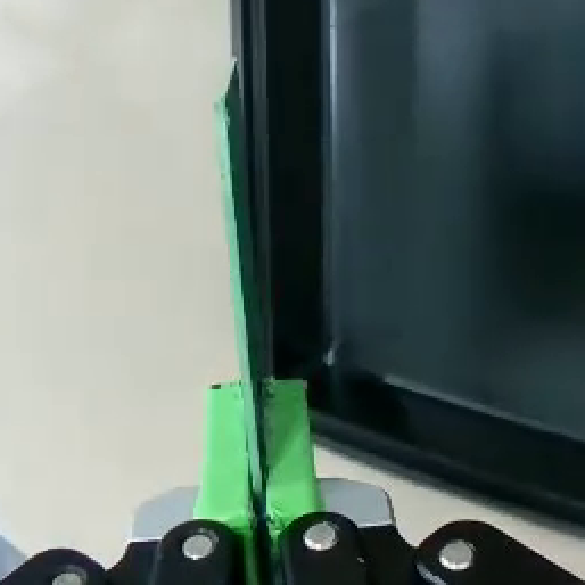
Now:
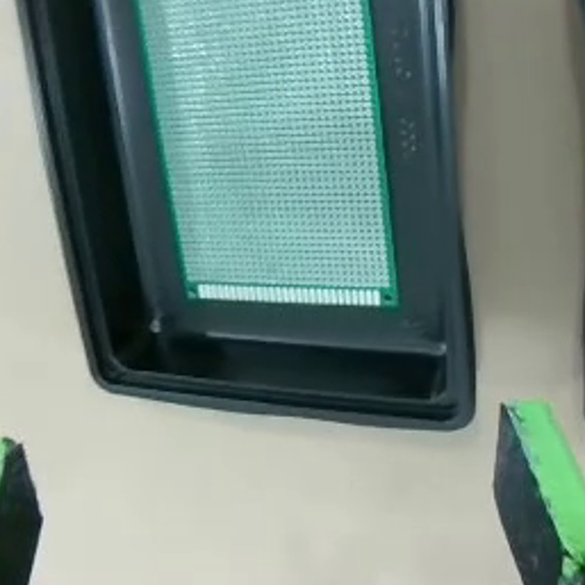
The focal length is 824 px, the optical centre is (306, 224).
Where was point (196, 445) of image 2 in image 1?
hidden
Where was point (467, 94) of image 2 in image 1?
out of view
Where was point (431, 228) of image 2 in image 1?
out of view
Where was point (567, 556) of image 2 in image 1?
on the gripper
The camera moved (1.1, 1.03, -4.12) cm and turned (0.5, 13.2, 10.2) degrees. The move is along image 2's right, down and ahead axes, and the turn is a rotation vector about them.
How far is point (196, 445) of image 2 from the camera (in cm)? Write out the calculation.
Match in image 1: hidden, so can't triangulate
Depth by eye ≈ 32.9 cm
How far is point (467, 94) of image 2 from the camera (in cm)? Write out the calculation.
Match in image 1: out of view, so can't triangulate
Depth by eye ≈ 24.2 cm
